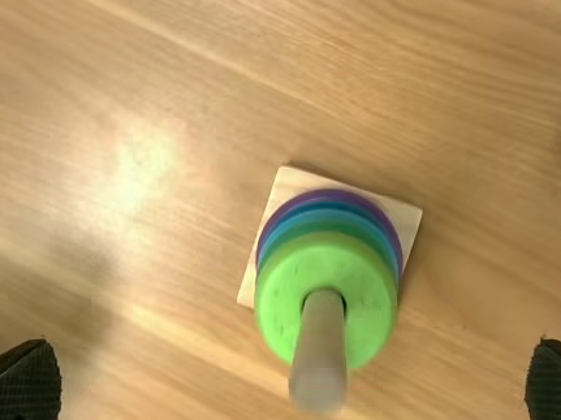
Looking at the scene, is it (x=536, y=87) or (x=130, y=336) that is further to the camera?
(x=130, y=336)

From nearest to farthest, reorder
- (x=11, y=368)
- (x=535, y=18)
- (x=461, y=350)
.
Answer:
1. (x=11, y=368)
2. (x=535, y=18)
3. (x=461, y=350)

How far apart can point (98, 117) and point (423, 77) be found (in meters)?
0.196

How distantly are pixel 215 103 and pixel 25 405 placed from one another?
233 mm

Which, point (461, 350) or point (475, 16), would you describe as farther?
point (461, 350)

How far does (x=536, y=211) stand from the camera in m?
0.289

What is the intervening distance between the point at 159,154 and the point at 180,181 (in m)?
0.021

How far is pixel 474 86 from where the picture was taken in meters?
0.285

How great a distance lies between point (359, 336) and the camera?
19.1cm

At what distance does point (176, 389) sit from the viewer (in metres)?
0.321

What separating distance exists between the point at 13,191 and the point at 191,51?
14.2 centimetres

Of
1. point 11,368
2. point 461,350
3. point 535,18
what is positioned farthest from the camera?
point 461,350

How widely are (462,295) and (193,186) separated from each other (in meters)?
0.173

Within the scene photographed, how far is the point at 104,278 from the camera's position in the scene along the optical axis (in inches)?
12.50

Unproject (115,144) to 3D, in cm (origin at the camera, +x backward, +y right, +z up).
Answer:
(-30.8, -10.0, 4.0)

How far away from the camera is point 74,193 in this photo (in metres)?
0.313

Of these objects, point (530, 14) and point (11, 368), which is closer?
point (11, 368)

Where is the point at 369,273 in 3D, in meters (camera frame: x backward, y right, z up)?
(-0.185, 0.032, -0.023)

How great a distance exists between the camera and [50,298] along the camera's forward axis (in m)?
0.322

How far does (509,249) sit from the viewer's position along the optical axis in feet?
0.963

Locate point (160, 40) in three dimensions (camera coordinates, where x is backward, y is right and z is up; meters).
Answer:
(-0.298, -0.072, 0.101)

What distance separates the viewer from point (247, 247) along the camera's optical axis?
30.7cm

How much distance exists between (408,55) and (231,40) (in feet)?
0.341
